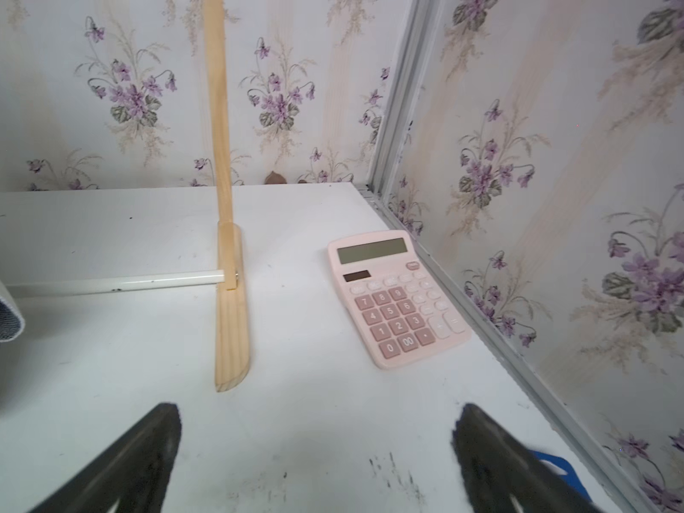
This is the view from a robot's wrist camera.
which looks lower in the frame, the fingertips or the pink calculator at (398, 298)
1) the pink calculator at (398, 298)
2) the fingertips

2)

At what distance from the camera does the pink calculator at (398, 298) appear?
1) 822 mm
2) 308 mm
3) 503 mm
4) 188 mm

2)

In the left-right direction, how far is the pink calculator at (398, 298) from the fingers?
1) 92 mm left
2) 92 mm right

2)

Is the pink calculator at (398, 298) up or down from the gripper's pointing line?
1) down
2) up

1)

